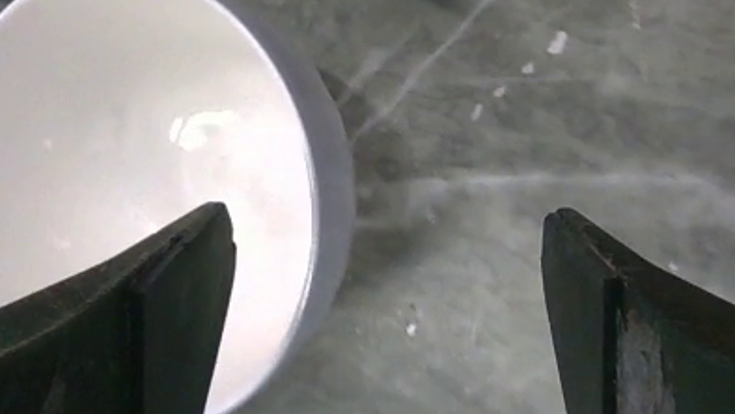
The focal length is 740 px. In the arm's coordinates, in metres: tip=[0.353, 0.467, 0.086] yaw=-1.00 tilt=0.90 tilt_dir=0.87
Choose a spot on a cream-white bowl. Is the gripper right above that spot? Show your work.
Cream-white bowl: pixel (122, 101)
Spot straight below the gripper: (489, 180)
Error right in the picture ≈ -0.105 m
Error up in the picture ≈ 0.022 m
Picture right, in the arm's axes = (cos(yaw), sin(yaw)) = (cos(-1.00), sin(-1.00)) = (0.540, -0.841)
Picture up, in the arm's axes = (-sin(yaw), cos(yaw)) = (0.841, 0.540)
Move = error right * picture right + error up * picture up = -0.105 * (0.540, -0.841) + 0.022 * (0.841, 0.540) = (-0.038, 0.100) m
New position = tip + move = (0.353, 0.467) + (-0.038, 0.100) = (0.315, 0.567) m
Length of the move = sqrt((-0.038)^2 + 0.100^2) = 0.107 m
Lined up (within 0.02 m)? 0.107 >= 0.02, so no
